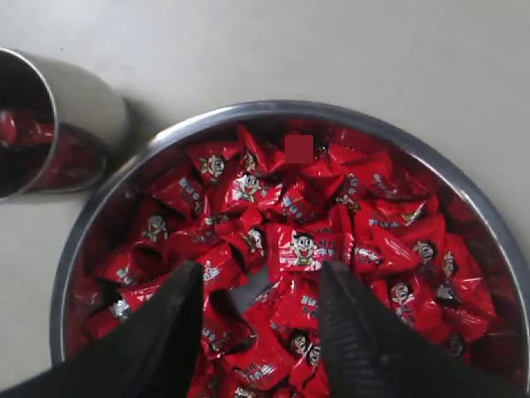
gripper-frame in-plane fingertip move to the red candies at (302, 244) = 2.0 cm right, then 2.5 cm down
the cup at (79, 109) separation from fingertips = 11.6 cm
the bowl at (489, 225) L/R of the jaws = Right
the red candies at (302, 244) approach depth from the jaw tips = 7.1 cm
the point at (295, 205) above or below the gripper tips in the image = Above
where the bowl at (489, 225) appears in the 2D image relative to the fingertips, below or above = Above
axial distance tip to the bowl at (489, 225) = 6.0 cm
